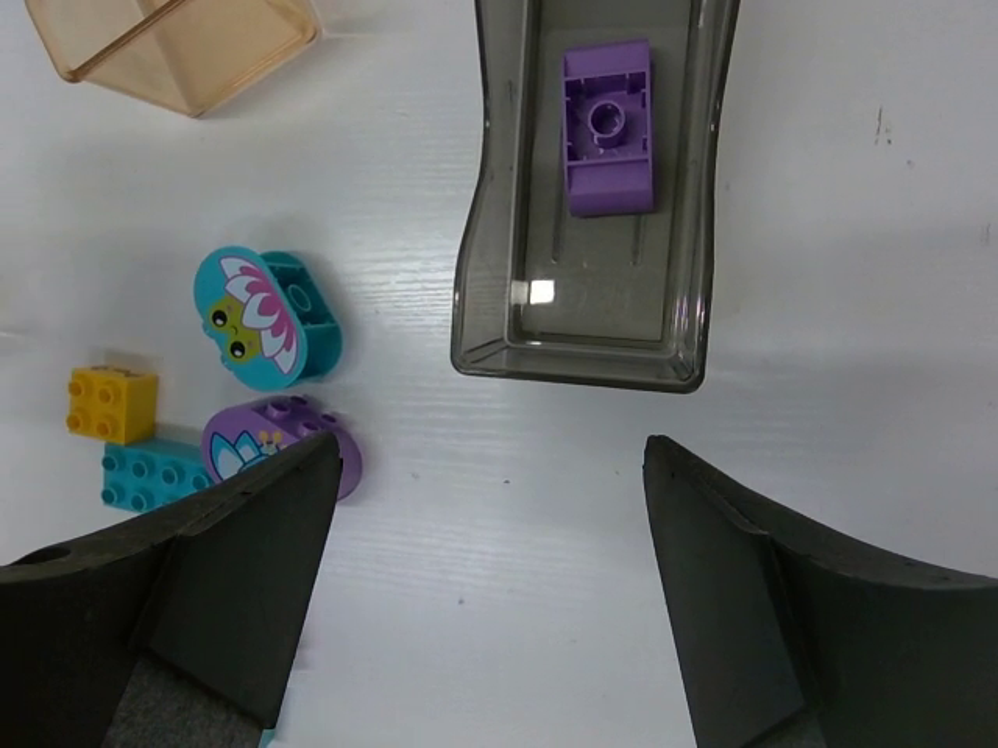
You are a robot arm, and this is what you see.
After turning this image a quarter turn counterclockwise, is the small teal brick located at (x=150, y=474) below or above the purple brick located at (x=608, y=77)?
below
Cutting away the image from the bottom up, is the small teal brick located at (x=150, y=474) gone before the teal oval lego located at (x=272, y=326)?
yes
Which side of the small teal brick located at (x=150, y=474) would I tap, left or right as seen in the image, to move it closer to the purple brick located at (x=608, y=77)?
left
